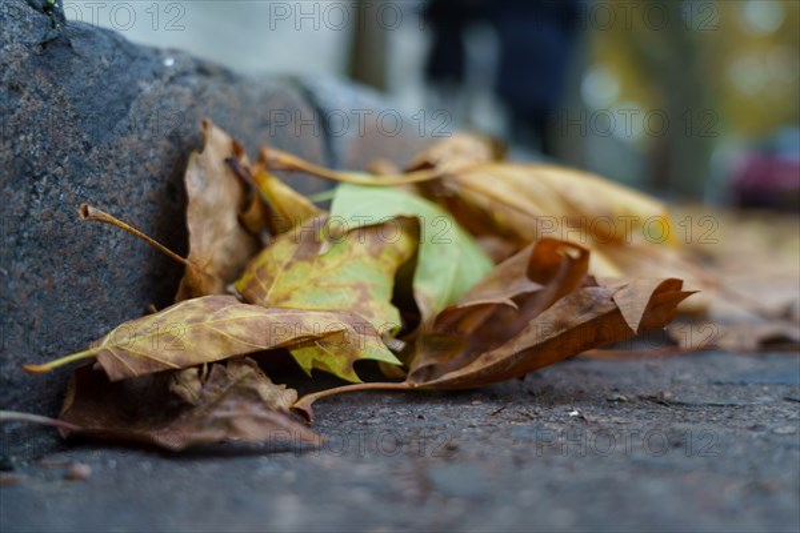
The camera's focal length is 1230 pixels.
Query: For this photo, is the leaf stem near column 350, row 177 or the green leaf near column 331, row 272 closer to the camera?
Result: The green leaf, it seems.
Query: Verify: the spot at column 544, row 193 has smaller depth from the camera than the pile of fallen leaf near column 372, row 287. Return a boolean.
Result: False
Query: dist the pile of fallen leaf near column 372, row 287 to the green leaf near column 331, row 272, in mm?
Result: They're about 23 mm apart.
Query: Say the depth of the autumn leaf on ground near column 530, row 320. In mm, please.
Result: Depth: 644 mm.
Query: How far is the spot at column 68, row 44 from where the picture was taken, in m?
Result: I'd say 0.59 m.
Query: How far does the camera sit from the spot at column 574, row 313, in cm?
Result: I'd estimate 59 cm.
